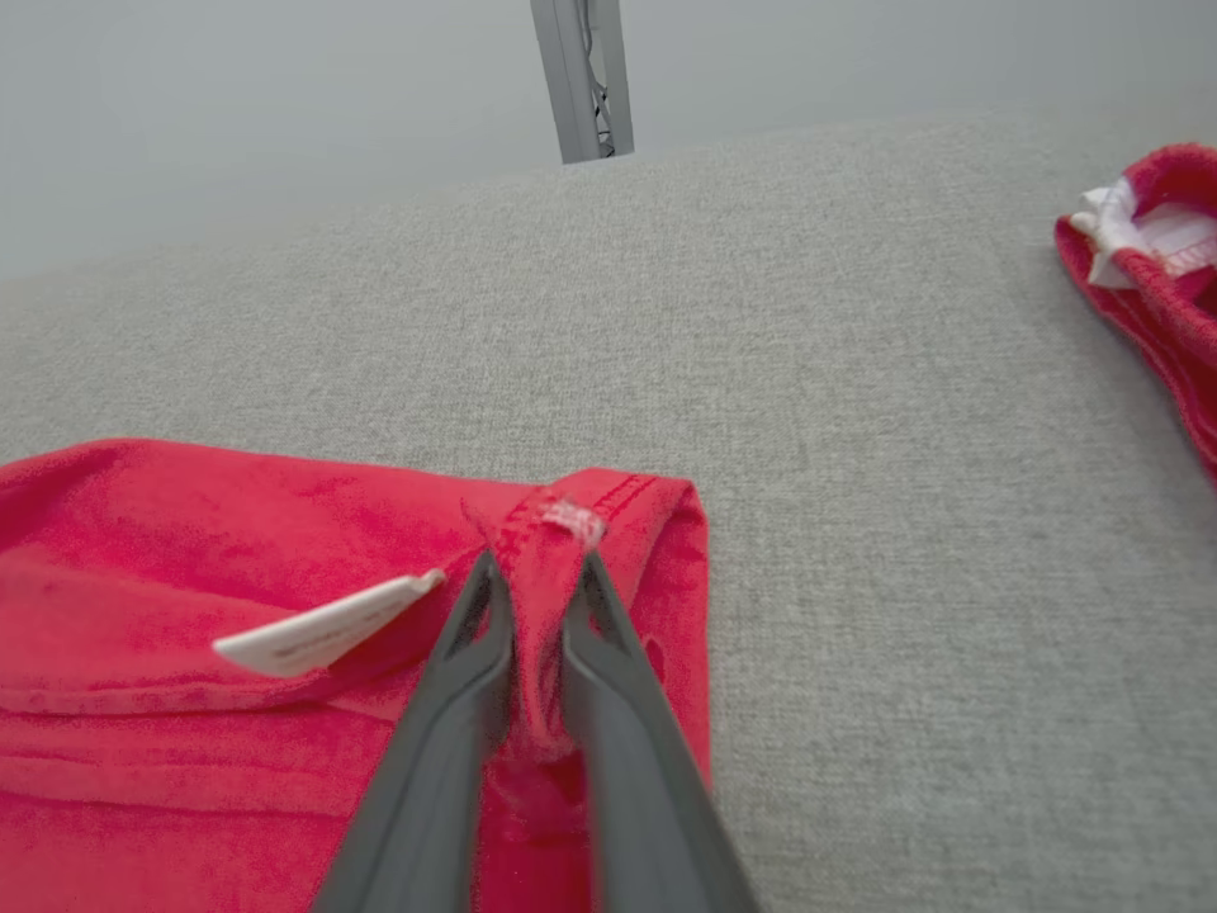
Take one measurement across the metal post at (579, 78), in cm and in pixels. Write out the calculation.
Physical size ≈ 6.9 cm
Edge pixels: (547, 82), (626, 73)
Size in pixels = √((626 − 547)² + (82 − 73)²) = 80 px
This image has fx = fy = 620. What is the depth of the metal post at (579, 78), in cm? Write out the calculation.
Distance from the camera = focal length × physical size ÷ size in pixels = 620 × 6.9 ÷ 80 = 53.5 cm
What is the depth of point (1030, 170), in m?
0.217
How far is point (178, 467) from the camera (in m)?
0.162
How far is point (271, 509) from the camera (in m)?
0.149
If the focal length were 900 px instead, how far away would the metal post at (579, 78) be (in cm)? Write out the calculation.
Distance from the camera = focal length × physical size ÷ size in pixels = 900 × 6.9 ÷ 80 = 77.6 cm
